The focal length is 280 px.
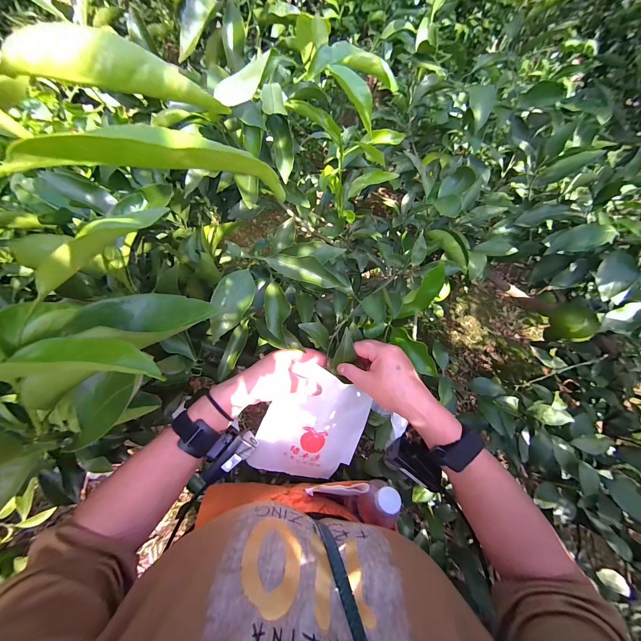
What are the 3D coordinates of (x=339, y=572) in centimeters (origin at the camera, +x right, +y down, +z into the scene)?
(1.6, 21.5, 24.1)

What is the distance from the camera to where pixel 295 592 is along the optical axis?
0.223m

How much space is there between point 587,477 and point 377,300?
50.1cm

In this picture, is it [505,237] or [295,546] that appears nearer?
[295,546]

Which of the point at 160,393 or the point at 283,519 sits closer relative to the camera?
the point at 283,519

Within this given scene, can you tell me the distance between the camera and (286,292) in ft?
1.531

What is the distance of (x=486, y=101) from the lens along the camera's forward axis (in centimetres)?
44.7

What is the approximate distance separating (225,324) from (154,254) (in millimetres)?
213

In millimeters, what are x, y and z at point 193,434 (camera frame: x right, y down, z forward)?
(-145, 130, 322)

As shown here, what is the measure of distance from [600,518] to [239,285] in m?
0.724

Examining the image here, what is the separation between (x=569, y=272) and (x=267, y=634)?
23.26 inches

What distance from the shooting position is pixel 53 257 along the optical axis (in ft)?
0.376

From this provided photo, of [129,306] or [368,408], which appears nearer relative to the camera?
[129,306]

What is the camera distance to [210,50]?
36.2 centimetres

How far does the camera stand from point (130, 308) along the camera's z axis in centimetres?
13.3

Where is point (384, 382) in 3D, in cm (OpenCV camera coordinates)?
(7.6, 7.4, 33.6)

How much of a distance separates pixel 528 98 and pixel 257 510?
0.697m

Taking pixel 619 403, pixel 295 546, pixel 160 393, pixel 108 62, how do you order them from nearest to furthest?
pixel 108 62, pixel 295 546, pixel 160 393, pixel 619 403

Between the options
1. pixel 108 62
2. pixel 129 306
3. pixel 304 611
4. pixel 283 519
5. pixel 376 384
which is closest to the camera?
pixel 108 62

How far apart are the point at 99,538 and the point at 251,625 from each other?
171 mm

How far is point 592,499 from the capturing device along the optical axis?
1.654 feet

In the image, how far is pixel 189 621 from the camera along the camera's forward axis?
0.191 meters

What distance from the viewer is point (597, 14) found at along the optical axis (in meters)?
0.404
